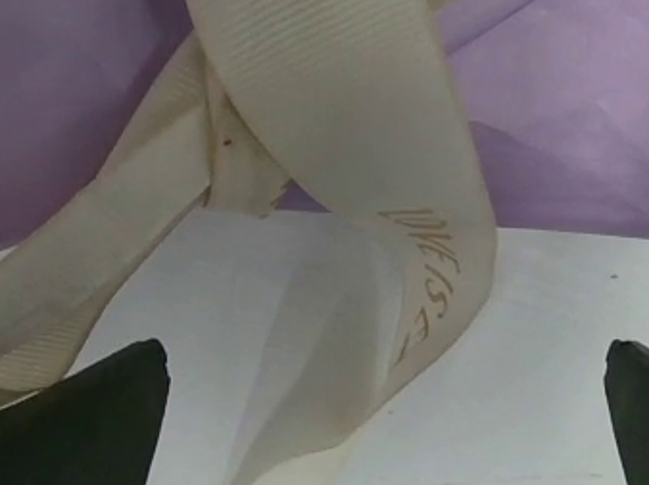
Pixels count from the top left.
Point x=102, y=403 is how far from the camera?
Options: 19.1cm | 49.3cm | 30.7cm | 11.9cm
11.9cm
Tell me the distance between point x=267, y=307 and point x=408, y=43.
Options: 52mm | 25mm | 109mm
109mm
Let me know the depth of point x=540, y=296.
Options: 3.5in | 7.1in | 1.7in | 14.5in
7.1in
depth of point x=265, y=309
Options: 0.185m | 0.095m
0.185m
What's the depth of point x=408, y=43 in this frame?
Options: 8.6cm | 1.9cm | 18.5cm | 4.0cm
8.6cm
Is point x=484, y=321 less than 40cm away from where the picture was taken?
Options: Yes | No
Yes
